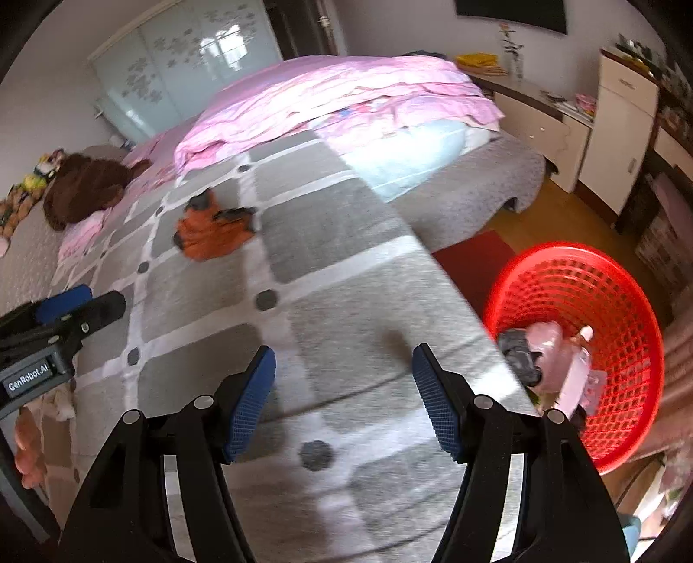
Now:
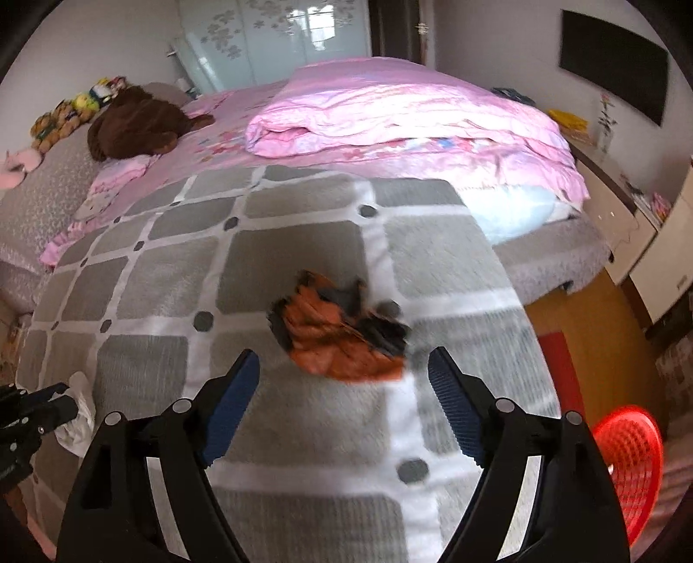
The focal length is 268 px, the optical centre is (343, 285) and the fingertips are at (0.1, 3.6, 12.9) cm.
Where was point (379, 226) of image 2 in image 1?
[250, 173]
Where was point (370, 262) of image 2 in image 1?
[241, 193]
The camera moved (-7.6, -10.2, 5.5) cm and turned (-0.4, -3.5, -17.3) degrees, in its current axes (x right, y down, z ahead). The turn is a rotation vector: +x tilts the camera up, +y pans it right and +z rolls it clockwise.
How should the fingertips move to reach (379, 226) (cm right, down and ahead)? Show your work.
Same point in image 1: (250, 173)
Lens distortion: too large to triangulate
Estimated depth ~ 21.8 cm
Right of the camera = (x - centre x) * depth / focal length = (379 - 343) * 21.8 / 268 = 2.9 cm
Down from the camera = (y - centre y) * depth / focal length = (226 - 285) * 21.8 / 268 = -4.8 cm
Offset = (right, down, depth) - fingertips = (2.9, -4.8, 21.8) - (0.1, 3.6, 12.9) = (2.8, -8.4, 8.9) cm
Is that point where the fingertips would close? no
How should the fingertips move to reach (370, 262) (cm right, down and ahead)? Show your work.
Same point in image 1: (241, 193)
Lens distortion: too large to triangulate
Estimated depth ~ 19.5 cm
Right of the camera = (x - centre x) * depth / focal length = (370 - 343) * 19.5 / 268 = 2.0 cm
Down from the camera = (y - centre y) * depth / focal length = (262 - 285) * 19.5 / 268 = -1.7 cm
Offset = (right, down, depth) - fingertips = (2.0, -1.7, 19.5) - (0.1, 3.6, 12.9) = (1.9, -5.3, 6.6) cm
Is that point where the fingertips would close? no
